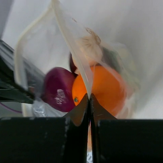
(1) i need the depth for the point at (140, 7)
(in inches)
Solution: It's about 12.3in away.
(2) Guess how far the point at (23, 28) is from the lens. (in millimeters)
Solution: Estimated at 526mm.
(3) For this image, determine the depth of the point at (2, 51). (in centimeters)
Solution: Maybe 60.0cm.
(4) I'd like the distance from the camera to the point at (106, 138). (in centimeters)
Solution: About 3.8cm.
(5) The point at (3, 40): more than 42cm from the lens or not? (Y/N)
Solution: Y.
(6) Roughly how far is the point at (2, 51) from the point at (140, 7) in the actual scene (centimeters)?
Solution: Best guess: 59.0cm.
